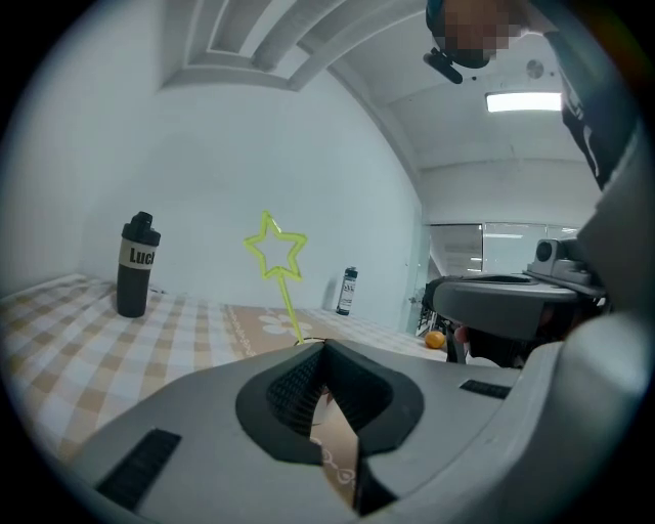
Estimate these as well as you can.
Q1. What's farther from the viewpoint: pixel (x=399, y=216) or the small bottle located at (x=348, y=292)?
A1. pixel (x=399, y=216)

Q2. Measure how much further back pixel (x=330, y=265) is relative to pixel (x=192, y=302). I need it in mm.
A2. 468

Q3. Is the distance from the camera to pixel (x=261, y=244) smaller than the distance from the camera to pixel (x=469, y=300)? True or false?
A3. false

